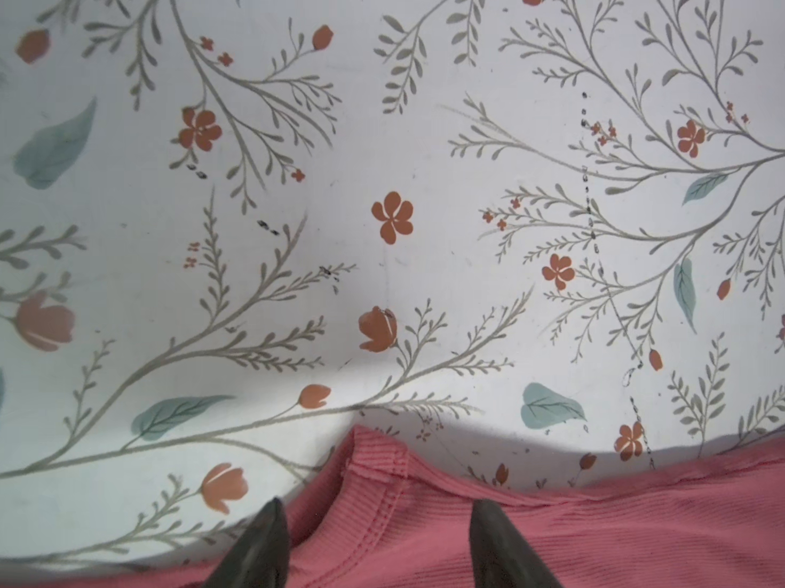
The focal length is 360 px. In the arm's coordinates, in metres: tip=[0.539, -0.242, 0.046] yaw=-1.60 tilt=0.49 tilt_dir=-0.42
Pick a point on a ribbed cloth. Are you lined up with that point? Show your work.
Ribbed cloth: pixel (757, 542)
Where the gripper would land: (362, 467)
Error right in the picture ≈ 0.202 m
Error up in the picture ≈ -0.056 m
Picture right, in the arm's axes = (cos(yaw), sin(yaw)) = (cos(-1.60), sin(-1.60)) = (-0.029, -1.000)
Picture up, in the arm's axes = (-sin(yaw), cos(yaw)) = (1.000, -0.029)
Move = error right × picture right + error up × picture up = 0.202 × (-0.029, -1.000) + (-0.056) × (1.000, -0.029) = (-0.062, -0.200) m
Target = tip + move = (0.539, -0.242) + (-0.062, -0.200) = (0.477, -0.442) m
Length of the move = √((-0.062)² + (-0.200)²) = 0.209 m
Lined up (within 0.02 m)? 0.209 ≥ 0.02, so no
